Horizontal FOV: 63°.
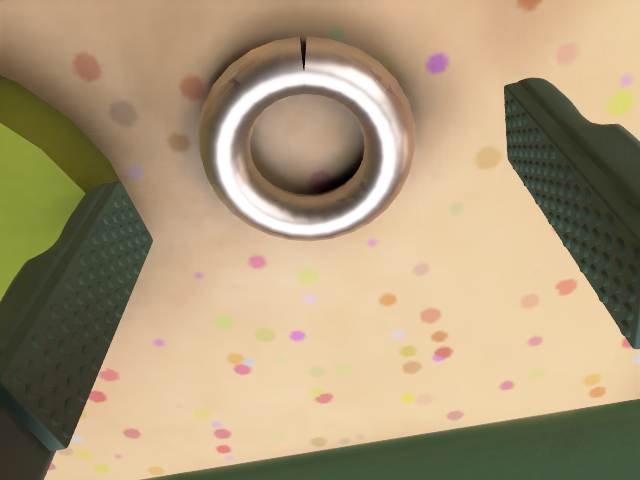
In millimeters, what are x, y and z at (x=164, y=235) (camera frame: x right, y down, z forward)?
(-57, -2, 192)

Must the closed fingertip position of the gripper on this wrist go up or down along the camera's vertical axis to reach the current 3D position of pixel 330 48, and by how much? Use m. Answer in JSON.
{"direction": "up", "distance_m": 0.033}

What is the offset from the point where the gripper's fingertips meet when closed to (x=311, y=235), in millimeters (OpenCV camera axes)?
(-1, 18, 29)

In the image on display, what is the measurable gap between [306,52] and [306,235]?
0.194 feet

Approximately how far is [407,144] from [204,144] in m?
0.061

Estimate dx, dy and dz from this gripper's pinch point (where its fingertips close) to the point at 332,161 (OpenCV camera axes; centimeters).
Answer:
(0.6, -0.7, 3.1)

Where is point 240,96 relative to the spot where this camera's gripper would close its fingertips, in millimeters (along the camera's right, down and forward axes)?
(-20, -21, 1)

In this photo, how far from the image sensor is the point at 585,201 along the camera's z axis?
0.093 metres

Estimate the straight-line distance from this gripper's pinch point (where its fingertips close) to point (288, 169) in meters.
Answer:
0.034

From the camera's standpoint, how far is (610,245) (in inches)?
3.43

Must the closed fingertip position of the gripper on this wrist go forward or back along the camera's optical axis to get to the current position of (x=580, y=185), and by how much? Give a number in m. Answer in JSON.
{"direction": "back", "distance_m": 0.050}

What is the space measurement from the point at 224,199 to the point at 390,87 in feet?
0.203

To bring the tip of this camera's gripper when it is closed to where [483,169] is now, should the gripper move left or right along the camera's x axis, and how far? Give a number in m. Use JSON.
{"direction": "right", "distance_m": 0.058}

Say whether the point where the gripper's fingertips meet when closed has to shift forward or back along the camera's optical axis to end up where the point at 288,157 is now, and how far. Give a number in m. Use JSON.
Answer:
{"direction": "forward", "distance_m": 0.030}

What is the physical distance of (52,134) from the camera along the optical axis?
6.09 inches

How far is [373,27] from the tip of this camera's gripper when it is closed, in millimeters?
46

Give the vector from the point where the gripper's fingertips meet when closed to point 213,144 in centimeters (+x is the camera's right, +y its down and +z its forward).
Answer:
(-2.9, -0.9, 1.0)

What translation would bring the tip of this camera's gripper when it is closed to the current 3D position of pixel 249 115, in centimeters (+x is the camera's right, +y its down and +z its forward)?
(-1.8, -1.7, 0.6)

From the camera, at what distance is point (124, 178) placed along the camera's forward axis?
0.178m

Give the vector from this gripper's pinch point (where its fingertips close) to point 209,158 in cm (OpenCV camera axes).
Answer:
(-3.1, -0.5, 1.3)
